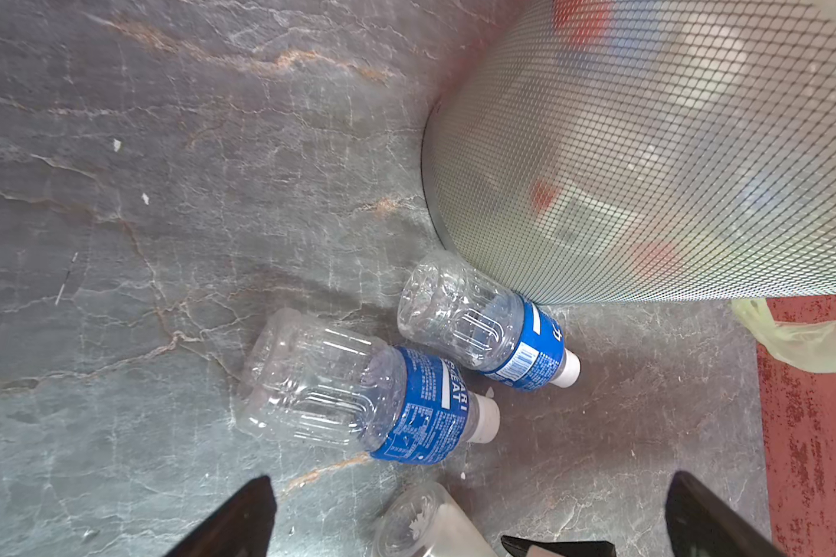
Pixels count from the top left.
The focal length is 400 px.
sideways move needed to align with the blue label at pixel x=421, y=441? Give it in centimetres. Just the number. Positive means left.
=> 2.6
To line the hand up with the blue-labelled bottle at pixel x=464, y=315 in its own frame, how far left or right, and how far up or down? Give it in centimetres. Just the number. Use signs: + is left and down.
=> [0.1, 5.5]
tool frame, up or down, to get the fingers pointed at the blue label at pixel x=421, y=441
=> down
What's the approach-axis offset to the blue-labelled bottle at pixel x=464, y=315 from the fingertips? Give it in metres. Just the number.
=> 0.160
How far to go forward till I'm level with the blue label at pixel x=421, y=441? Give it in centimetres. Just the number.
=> 10.5
